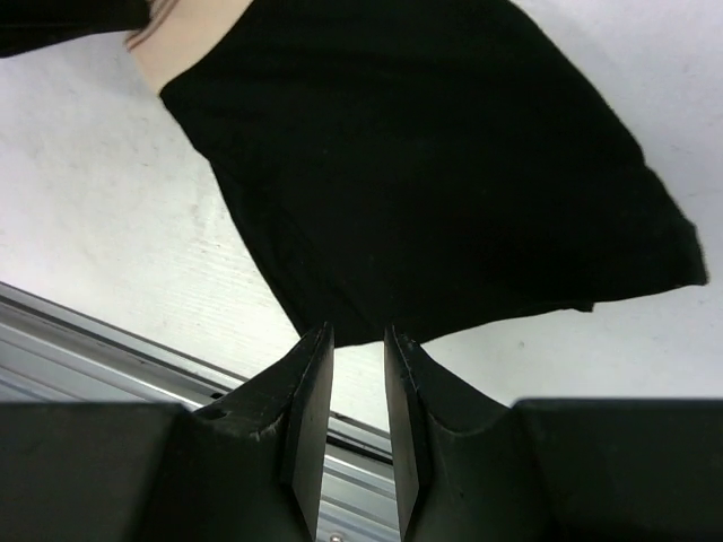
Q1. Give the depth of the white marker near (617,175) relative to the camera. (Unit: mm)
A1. No white marker visible.

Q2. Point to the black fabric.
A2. (441,169)

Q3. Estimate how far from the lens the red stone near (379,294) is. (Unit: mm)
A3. Red stone not visible.

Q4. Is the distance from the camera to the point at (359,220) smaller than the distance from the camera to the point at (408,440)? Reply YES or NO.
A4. NO.

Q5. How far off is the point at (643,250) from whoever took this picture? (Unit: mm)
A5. 197

